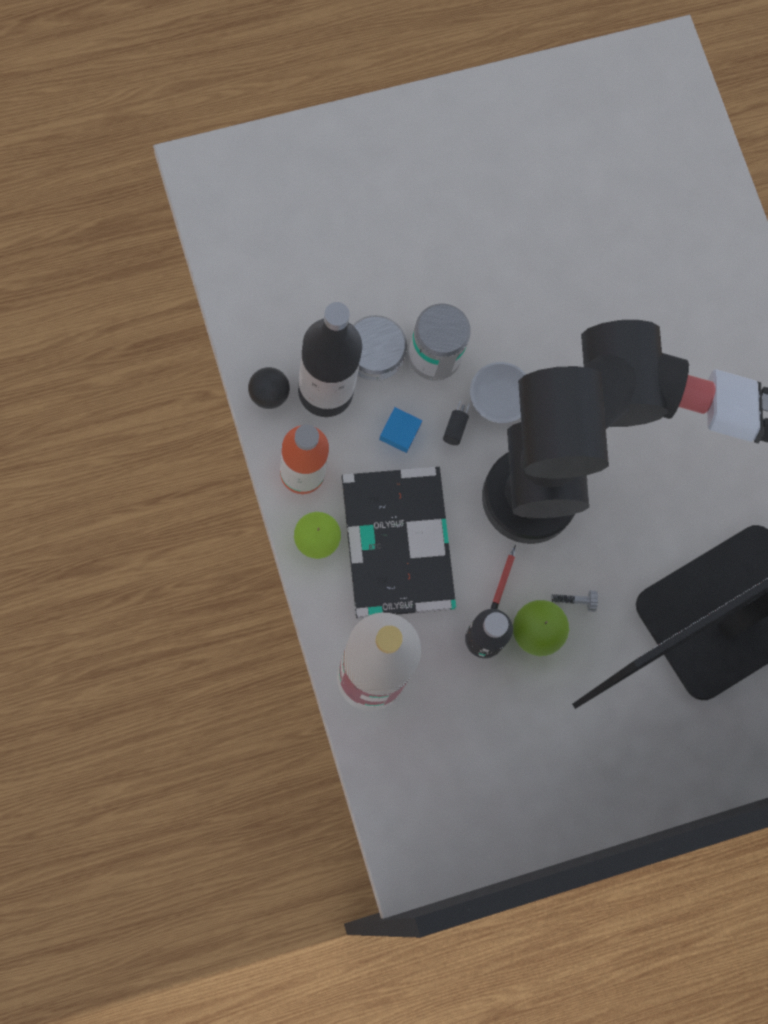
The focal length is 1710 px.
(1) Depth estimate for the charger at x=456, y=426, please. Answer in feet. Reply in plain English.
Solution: 7.6ft from the camera.
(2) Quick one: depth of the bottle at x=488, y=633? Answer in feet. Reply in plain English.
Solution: 7.1ft.
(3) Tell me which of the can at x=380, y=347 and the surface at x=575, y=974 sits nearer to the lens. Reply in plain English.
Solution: The can at x=380, y=347 sits closer.
